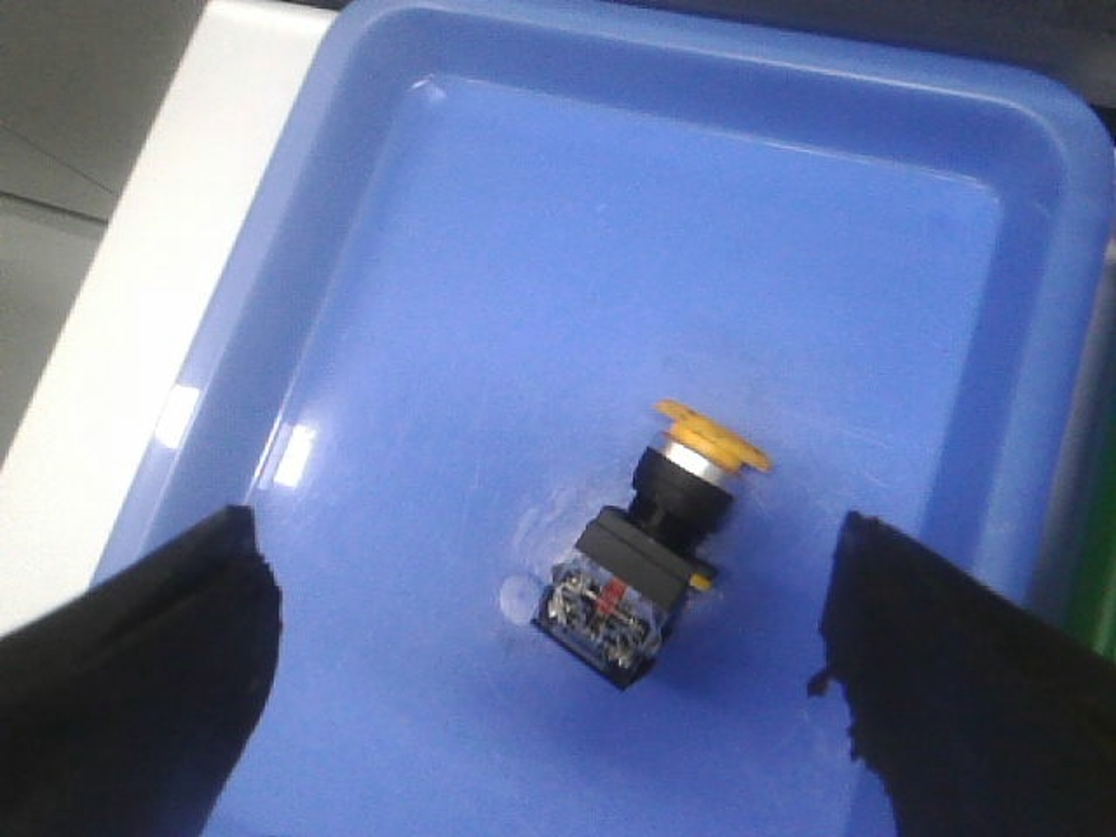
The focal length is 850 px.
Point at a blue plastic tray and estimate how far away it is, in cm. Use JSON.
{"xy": [536, 222], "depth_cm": 30.6}
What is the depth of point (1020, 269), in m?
0.248
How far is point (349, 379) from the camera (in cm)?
30.6
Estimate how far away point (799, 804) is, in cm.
24.2
